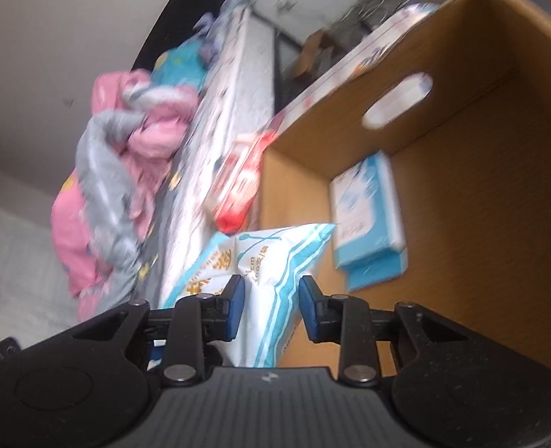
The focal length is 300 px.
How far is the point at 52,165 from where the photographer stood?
8.789 feet

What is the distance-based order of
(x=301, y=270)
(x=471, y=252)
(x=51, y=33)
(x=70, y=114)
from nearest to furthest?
(x=301, y=270), (x=471, y=252), (x=51, y=33), (x=70, y=114)

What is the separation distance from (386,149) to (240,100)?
32.72 inches

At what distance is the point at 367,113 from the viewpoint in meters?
0.285

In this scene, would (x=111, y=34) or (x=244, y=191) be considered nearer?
(x=244, y=191)

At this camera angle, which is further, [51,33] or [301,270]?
[51,33]

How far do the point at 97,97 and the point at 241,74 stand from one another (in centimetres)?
72.8

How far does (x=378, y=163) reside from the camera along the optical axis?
0.316m

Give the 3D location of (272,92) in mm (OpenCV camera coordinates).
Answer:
(-11, -557, 1221)

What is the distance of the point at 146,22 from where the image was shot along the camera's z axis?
1543 mm

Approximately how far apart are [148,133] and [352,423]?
3.982 ft

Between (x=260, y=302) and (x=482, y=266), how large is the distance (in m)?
0.194

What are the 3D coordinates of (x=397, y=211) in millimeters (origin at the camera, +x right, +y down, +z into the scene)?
(121, -11, 290)

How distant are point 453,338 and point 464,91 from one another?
271 millimetres

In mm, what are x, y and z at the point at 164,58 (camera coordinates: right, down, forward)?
(-567, -843, 1344)

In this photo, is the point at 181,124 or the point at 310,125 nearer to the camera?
the point at 310,125

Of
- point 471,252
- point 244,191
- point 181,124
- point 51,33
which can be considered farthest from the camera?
point 51,33

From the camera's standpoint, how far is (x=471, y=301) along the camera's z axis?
0.207 meters

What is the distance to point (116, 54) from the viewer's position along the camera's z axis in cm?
171.8

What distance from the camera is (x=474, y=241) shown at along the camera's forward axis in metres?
0.222

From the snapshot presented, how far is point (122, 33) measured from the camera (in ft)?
5.197

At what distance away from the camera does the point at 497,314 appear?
18.5 cm

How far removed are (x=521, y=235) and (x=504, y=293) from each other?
47mm
